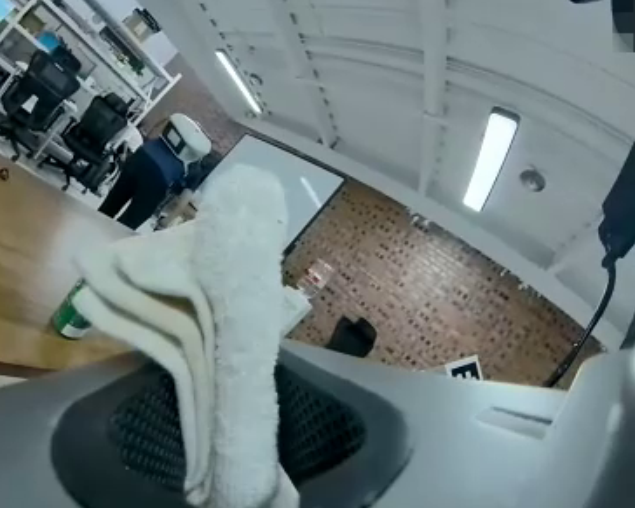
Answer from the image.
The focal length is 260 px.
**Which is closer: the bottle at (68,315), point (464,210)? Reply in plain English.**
Comparing how far the bottle at (68,315) and point (464,210) are from the camera, the nearer is the bottle at (68,315).

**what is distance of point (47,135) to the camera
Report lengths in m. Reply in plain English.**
The range from the camera to point (47,135) is 1.578m.

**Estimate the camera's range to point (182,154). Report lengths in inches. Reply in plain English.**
Measured from the camera, point (182,154) is 59.5in away.

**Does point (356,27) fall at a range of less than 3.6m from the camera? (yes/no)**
yes

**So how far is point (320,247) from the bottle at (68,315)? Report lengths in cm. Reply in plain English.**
From point (320,247) to the bottle at (68,315) it is 315.0cm.

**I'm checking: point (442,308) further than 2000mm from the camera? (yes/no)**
yes

